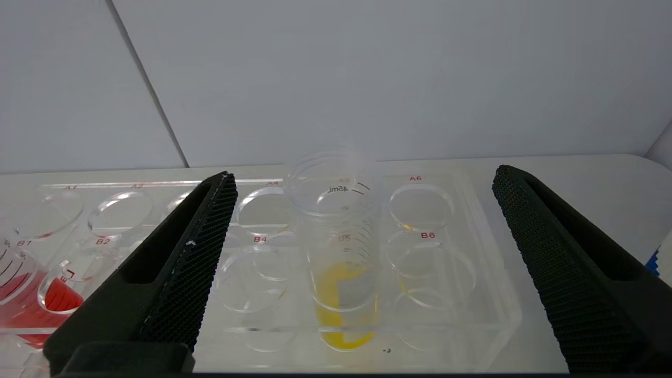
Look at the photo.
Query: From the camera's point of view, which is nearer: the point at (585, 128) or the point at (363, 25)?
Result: the point at (363, 25)
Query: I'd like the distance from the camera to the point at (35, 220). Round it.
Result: roughly 10in
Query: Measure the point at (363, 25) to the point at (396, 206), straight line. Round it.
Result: roughly 5in
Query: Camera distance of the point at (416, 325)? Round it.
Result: roughly 7in
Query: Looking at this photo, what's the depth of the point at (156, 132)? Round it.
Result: roughly 11in
